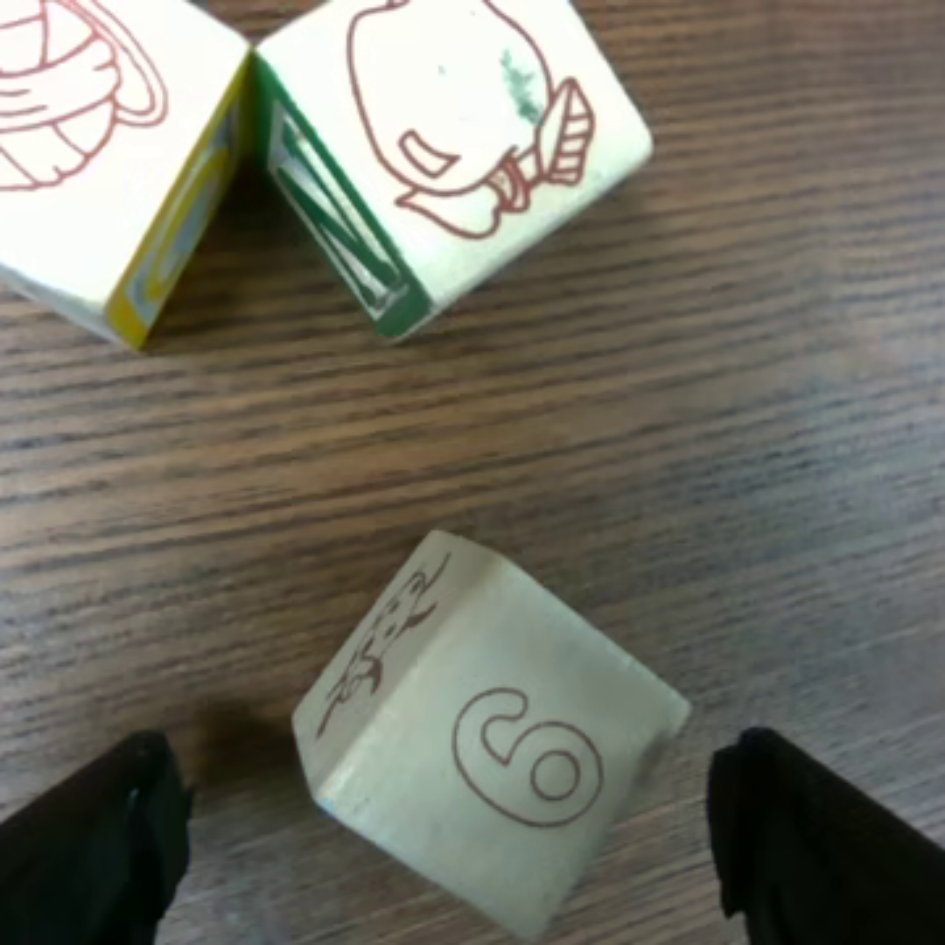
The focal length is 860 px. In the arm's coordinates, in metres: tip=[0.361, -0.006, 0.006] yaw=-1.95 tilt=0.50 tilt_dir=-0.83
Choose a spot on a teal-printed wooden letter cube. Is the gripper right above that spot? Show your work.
Teal-printed wooden letter cube: pixel (450, 127)
Going straight down, the gripper lands at: (452, 776)
Error right in the image ≈ -0.003 m
Error up in the image ≈ 0.068 m
Image right, in the arm's axes = (cos(yaw), sin(yaw)) = (cos(-1.95), sin(-1.95)) = (-0.370, -0.929)
Image up, in the arm's axes = (-sin(yaw), cos(yaw)) = (0.929, -0.370)
Move = error right × image right + error up × image up = -0.003 × (-0.370, -0.929) + 0.068 × (0.929, -0.370) = (0.064, -0.022) m
Target = tip + move = (0.361, -0.006) + (0.064, -0.022) = (0.425, -0.028) m
Distance to move = √(0.064² + (-0.022)²) = 0.068 m
Lined up (within 0.02 m)? 0.068 ≥ 0.02, so no
